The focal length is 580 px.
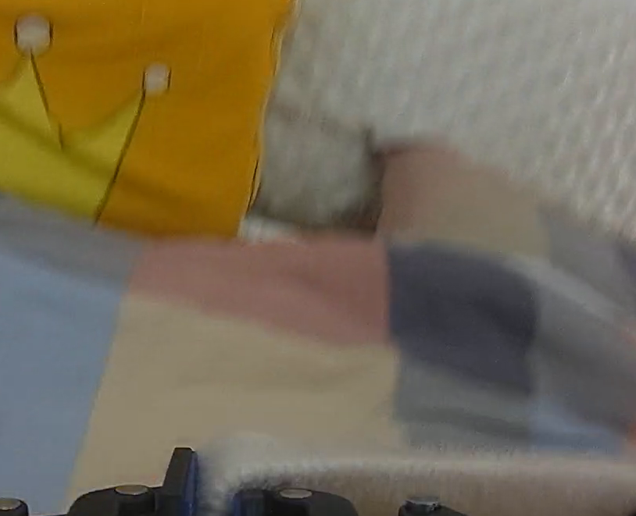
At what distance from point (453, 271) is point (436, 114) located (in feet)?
0.962

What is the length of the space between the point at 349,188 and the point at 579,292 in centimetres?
31.7

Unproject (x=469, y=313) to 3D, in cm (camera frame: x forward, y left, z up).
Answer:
(50.8, -13.6, -4.6)

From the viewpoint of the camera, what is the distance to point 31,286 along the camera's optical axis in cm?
39.1

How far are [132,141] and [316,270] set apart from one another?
8.85 inches

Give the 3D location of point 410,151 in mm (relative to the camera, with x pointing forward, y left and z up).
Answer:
(698, -114, 129)

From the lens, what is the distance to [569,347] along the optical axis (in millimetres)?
516

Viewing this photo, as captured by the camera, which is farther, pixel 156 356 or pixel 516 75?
pixel 516 75

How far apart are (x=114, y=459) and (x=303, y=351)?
0.591 ft

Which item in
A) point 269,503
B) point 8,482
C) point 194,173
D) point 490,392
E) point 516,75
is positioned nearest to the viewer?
point 269,503

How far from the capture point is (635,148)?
784mm

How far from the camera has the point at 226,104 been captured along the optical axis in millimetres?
603

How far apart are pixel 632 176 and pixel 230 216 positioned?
0.613 m

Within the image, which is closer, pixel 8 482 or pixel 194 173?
pixel 8 482

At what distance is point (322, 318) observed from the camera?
1.593 feet

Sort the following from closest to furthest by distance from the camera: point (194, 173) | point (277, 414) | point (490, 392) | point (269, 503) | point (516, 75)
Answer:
point (269, 503), point (277, 414), point (490, 392), point (194, 173), point (516, 75)

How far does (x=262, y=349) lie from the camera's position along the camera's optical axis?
437mm

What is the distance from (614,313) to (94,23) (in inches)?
25.21

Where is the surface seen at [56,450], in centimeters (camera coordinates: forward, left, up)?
(30.1, 15.0, -11.0)

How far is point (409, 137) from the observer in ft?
2.404

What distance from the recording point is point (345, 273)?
512mm

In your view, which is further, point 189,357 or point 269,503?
point 189,357

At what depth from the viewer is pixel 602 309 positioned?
1.908ft
